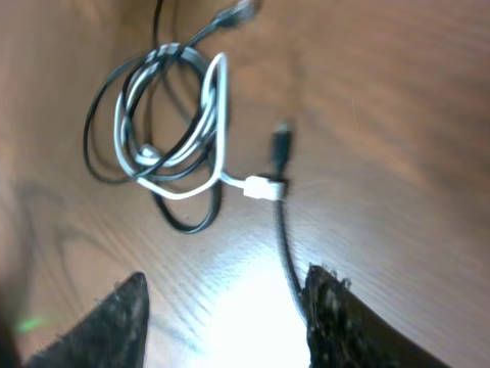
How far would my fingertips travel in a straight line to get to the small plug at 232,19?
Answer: Around 22.8 cm, I'd say.
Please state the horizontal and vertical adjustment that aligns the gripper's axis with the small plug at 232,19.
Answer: Go 0.9 cm right and 8.0 cm up.
